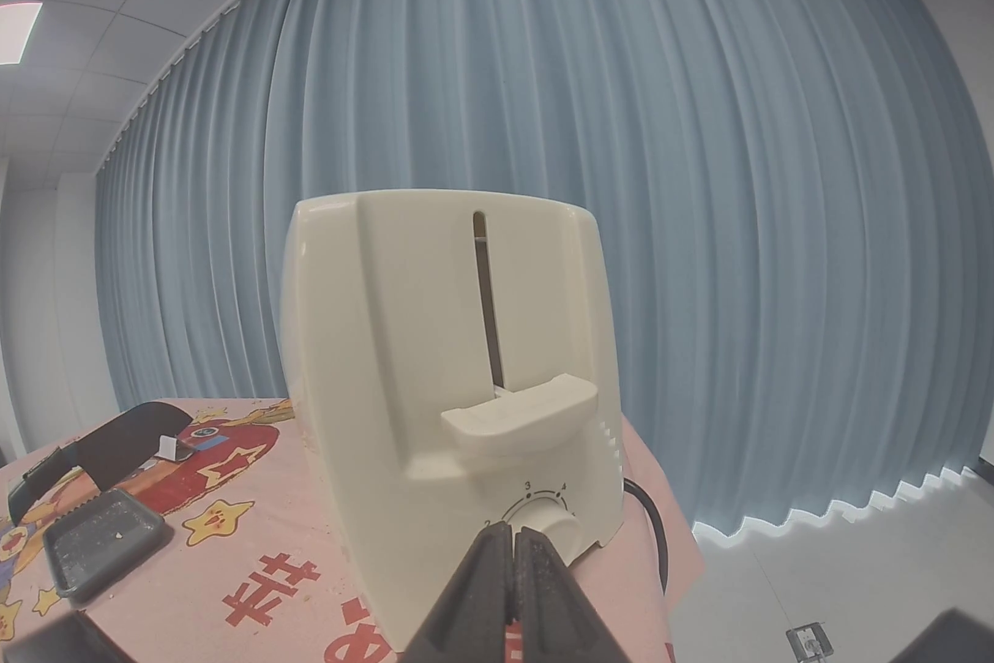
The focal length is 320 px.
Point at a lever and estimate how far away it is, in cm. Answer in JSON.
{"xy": [520, 420], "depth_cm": 8.3}
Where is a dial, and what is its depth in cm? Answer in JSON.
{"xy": [543, 522], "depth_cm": 9.9}
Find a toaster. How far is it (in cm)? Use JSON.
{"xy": [396, 386], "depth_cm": 8.3}
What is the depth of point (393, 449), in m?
0.083
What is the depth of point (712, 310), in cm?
78.7
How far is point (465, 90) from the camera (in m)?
0.732
